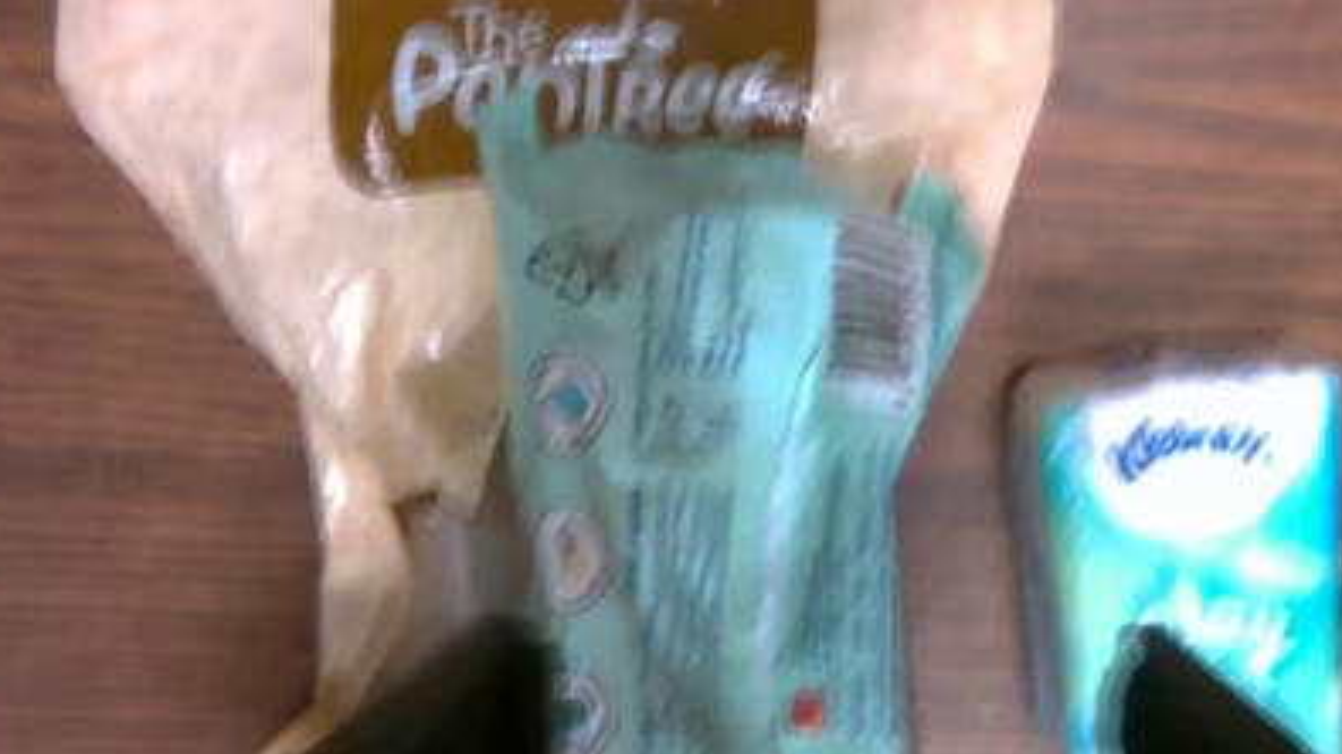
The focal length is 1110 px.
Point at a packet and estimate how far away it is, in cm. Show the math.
Position in the image: (1173, 446)
Opposite edges: (1025, 582), (1341, 577)
Apparent size = √((1341 - 1025)² + (582 - 577)²) = 316 px
Actual size ≈ 5.2 cm
Distance = focal length × actual size / apparent size = 1110 × 5.2 / 316 = 18.3 cm
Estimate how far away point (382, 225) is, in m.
0.155
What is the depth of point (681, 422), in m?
0.149
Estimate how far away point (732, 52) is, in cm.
16.7
